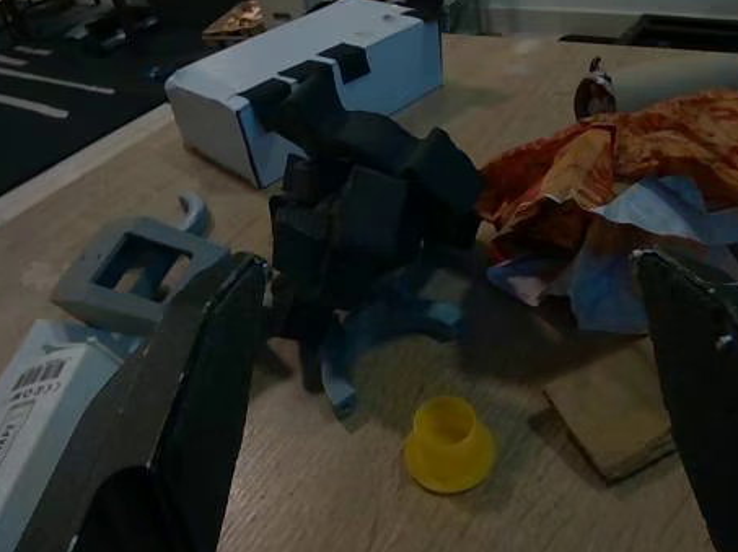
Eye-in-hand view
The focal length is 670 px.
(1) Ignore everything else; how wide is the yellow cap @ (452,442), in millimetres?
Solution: Approximately 32 mm.
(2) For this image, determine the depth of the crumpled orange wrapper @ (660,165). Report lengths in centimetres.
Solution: Approximately 25.1 cm.
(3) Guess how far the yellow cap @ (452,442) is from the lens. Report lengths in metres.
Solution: Approximately 0.232 m.
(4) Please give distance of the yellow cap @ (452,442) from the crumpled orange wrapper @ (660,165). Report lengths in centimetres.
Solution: Approximately 12.7 cm.
